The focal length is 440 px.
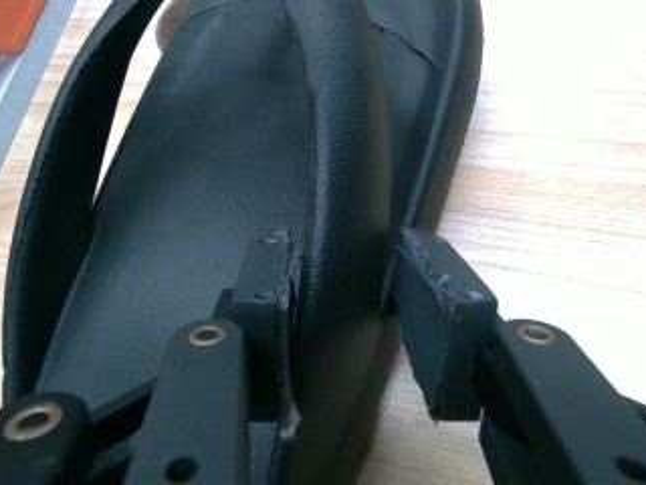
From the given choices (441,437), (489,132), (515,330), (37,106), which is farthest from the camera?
(37,106)

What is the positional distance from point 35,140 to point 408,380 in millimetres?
184

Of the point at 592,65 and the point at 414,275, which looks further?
the point at 592,65

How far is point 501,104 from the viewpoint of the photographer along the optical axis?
152mm

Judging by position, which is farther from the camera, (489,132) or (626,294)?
(489,132)

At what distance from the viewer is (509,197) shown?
5.52 inches

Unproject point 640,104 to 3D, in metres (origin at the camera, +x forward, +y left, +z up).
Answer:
(0.143, -0.102, 0.044)

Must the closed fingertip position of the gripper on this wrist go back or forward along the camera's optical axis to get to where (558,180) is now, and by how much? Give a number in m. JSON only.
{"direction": "forward", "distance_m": 0.026}

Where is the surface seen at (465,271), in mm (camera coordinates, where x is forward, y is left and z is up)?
(79, -25, -5)

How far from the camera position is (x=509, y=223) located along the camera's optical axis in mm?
137

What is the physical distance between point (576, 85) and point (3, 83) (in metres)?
0.230

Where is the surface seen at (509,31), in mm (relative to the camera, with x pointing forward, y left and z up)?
(162, -68, 77)

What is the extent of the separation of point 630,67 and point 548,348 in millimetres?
129

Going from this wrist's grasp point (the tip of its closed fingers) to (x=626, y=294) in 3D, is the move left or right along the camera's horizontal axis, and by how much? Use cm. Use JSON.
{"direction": "right", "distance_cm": 8.0}

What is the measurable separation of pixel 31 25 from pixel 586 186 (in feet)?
0.779

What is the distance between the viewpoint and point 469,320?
70 mm

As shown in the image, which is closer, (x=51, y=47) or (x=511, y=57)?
(x=511, y=57)

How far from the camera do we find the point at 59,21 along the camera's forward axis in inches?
8.24

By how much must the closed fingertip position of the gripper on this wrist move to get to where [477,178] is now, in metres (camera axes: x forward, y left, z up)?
(0.032, -0.045, 0.029)

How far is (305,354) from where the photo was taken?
80 mm

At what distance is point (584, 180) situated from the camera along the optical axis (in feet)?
0.451

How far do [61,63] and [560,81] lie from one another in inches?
8.38

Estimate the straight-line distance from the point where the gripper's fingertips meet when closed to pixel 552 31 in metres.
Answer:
0.122

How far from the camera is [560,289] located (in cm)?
12.8

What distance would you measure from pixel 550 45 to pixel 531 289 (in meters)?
0.090

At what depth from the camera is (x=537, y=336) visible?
0.071m

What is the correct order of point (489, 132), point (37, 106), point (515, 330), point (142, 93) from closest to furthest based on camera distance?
point (515, 330) < point (489, 132) < point (142, 93) < point (37, 106)
